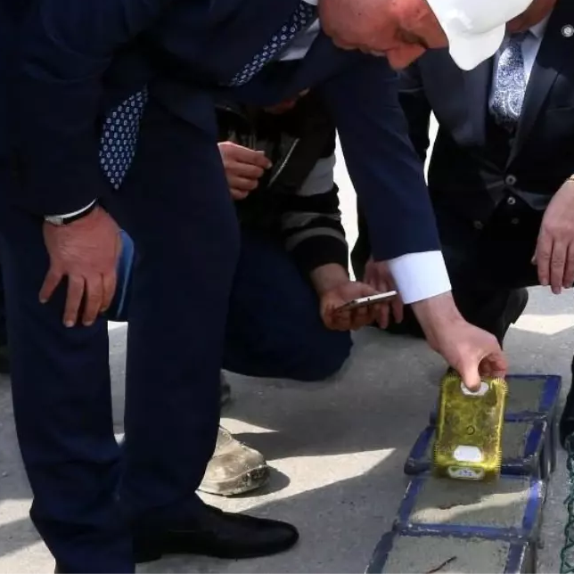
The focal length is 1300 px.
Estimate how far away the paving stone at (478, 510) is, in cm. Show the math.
Edge pixels: (401, 501), (541, 509)
Real size: about 24.3 cm
Size in pixels = sqrt((541 - 401)^2 + (509 - 501)^2) = 140 px
Distance from the camera = focal length * real size / size in pixels = 1300 * 24.3 / 140 = 225.6 cm
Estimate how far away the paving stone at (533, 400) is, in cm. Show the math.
Edge pixels: (507, 395), (559, 395)
Real size: about 10.8 cm
Size in pixels = 559 - 507 = 52 px
Distance from the camera = focal length * real size / size in pixels = 1300 * 10.8 / 52 = 270.0 cm
